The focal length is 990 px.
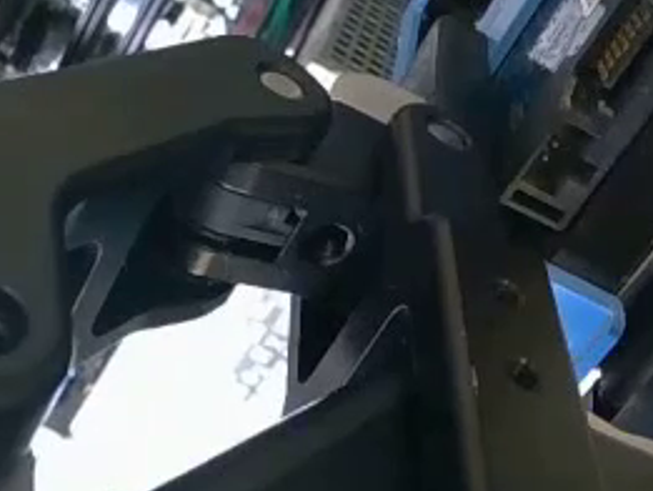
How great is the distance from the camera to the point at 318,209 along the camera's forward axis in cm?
10.7

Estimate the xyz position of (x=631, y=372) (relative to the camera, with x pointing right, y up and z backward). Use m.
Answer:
(0.035, -0.015, -0.113)

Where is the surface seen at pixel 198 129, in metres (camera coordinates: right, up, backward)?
(-0.012, 0.011, -0.095)

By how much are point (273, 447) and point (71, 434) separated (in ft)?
1.241

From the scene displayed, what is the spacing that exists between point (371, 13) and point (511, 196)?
26.4cm

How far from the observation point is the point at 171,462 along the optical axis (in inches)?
17.20

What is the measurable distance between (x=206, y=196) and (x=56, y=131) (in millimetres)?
19

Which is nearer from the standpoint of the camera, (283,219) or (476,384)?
(476,384)

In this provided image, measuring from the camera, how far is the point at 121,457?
17.30 inches

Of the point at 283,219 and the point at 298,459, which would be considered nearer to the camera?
the point at 298,459

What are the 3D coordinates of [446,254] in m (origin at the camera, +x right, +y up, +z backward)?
(0.011, -0.001, -0.091)

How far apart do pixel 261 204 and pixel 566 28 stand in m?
0.044

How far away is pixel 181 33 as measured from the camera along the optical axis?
0.471m

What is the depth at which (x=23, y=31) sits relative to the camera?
498 mm

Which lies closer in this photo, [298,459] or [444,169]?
[298,459]

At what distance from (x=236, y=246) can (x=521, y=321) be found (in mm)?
34

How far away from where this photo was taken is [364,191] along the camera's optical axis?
107 millimetres

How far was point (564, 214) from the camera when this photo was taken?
107mm

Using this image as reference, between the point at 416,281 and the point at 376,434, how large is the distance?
1.6 centimetres

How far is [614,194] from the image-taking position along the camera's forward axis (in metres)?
0.108

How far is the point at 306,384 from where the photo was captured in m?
0.113
